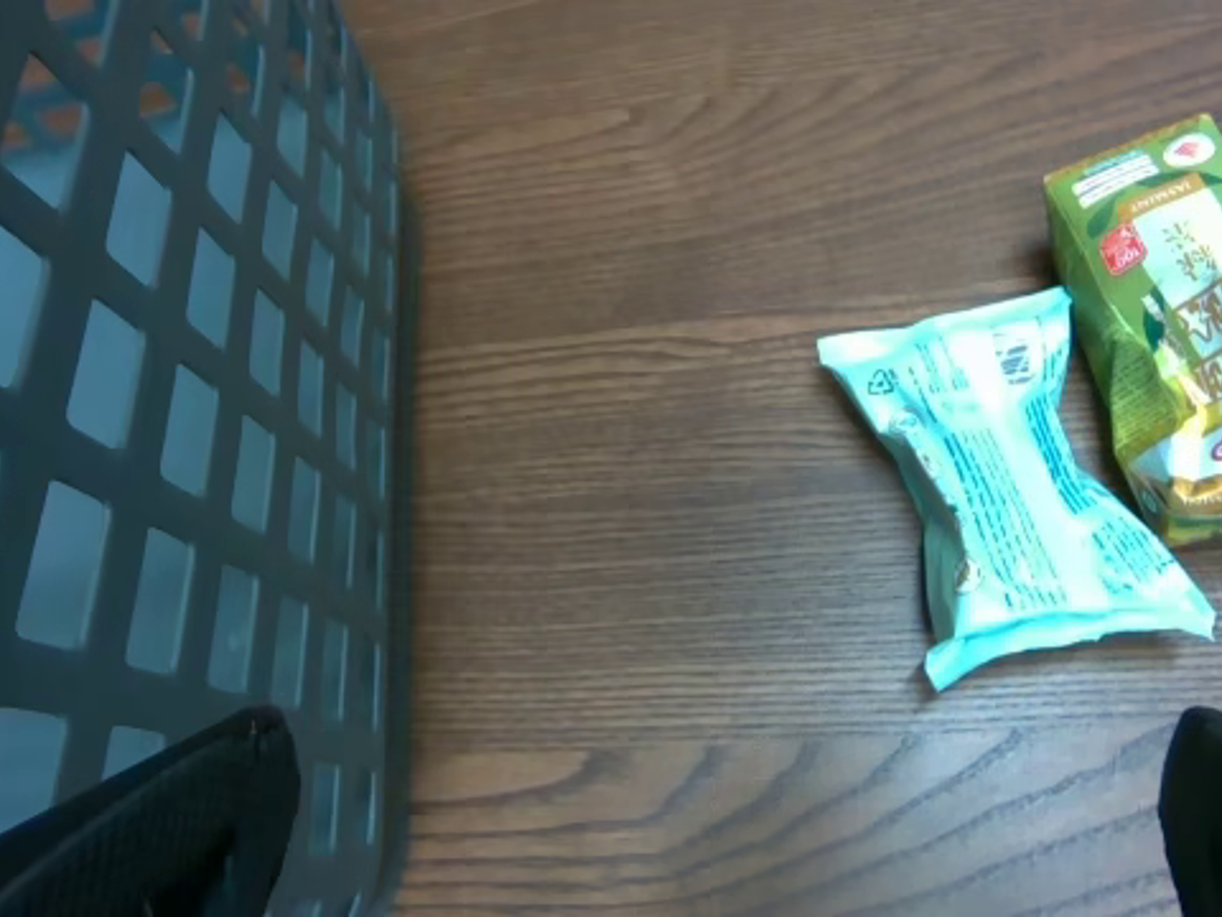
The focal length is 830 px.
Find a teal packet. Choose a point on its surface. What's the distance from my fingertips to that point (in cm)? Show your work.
Where the fingertips would meet: pixel (705, 753), depth ≈ 9.5 cm
Teal packet: pixel (1052, 574), depth ≈ 23.7 cm
Forward = object depth - fingertip depth = 23.7 - 9.5 = 14.2 cm
Right of the fingertips ≈ 9.9 cm
Down from the fingertips ≈ -0.1 cm
Straight-line distance = sqrt(forward^2 + right^2 + down^2) = sqrt(14.2^2 + 9.9^2 + (-0.1)^2) = 17.3 cm
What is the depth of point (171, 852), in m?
0.069
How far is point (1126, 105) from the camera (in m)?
0.344
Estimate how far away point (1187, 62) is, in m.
0.348
